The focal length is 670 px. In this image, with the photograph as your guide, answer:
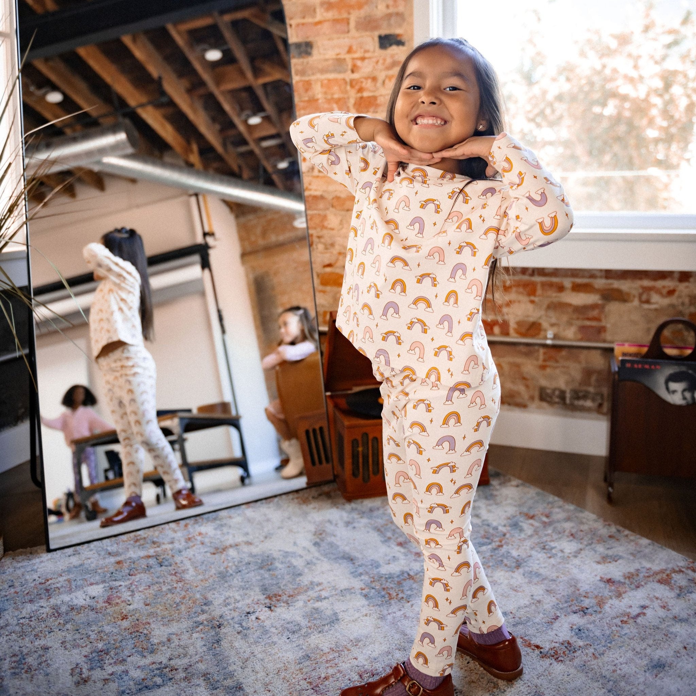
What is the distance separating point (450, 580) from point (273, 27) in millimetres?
1976

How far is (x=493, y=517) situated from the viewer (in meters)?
2.18

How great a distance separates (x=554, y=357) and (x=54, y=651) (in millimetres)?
2035

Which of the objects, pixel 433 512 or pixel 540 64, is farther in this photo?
pixel 540 64

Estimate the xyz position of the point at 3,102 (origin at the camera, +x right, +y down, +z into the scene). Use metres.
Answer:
(-1.11, -0.79, 2.15)

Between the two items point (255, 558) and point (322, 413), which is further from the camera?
point (322, 413)

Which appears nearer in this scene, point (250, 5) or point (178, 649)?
point (178, 649)

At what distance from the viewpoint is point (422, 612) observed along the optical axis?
53.0 inches

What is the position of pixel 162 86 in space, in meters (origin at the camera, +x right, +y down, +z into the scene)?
(-0.64, -0.90, 2.29)

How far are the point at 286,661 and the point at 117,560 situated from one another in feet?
2.47

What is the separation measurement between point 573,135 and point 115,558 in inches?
86.8

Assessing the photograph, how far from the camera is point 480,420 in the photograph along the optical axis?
129cm

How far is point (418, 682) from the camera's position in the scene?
1.38 metres

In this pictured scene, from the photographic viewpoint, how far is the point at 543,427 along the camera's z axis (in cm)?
277

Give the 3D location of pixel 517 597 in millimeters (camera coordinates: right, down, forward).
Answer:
(450, 665, 1771)

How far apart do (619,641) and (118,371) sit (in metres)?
1.70

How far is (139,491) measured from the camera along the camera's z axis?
2268mm

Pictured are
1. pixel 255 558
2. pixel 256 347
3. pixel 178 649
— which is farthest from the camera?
pixel 256 347

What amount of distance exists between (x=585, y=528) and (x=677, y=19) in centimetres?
176

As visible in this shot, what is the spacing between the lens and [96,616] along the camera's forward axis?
1797 mm

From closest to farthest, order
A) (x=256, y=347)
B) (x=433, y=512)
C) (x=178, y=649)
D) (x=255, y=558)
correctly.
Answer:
(x=433, y=512) → (x=178, y=649) → (x=255, y=558) → (x=256, y=347)

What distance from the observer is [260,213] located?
241 cm

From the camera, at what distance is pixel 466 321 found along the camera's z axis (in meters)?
1.24
